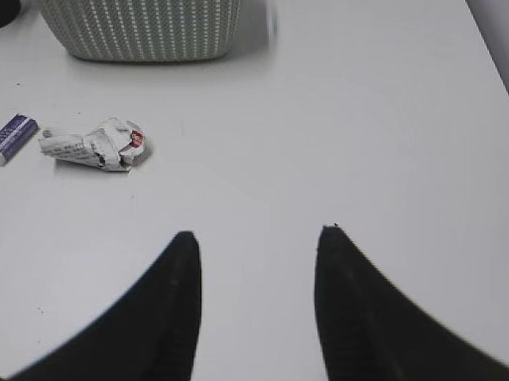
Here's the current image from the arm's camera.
Could the gripper sweep through the whole right half of the photo and hit the basket at pixel <115, 2>?
no
Does a rightward nudge carry the eraser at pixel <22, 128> toward the centre or away from the centre of the image?
toward the centre
Reading the camera's view from left to right, is the gripper reached before the eraser?
no
